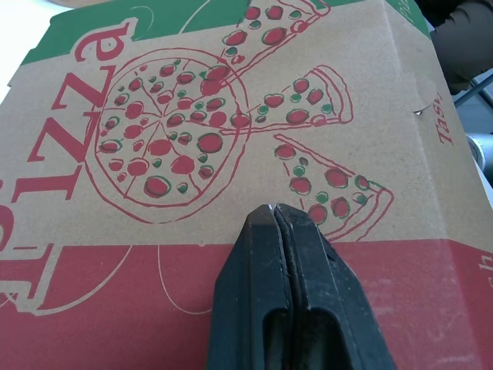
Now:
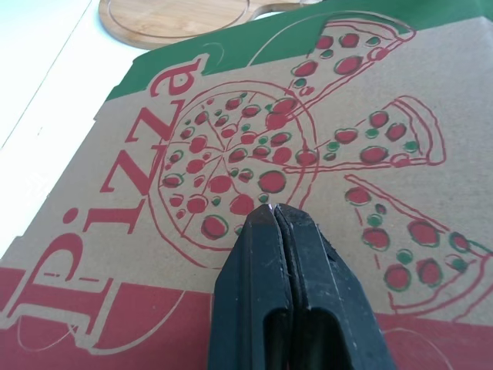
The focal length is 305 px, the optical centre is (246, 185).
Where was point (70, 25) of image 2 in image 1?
out of view
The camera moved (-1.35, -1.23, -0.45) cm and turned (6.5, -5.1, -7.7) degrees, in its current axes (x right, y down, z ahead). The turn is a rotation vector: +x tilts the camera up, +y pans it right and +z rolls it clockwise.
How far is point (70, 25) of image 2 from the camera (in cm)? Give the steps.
Match in image 1: out of view, so can't triangulate
Depth by eye ≈ 31.0 cm
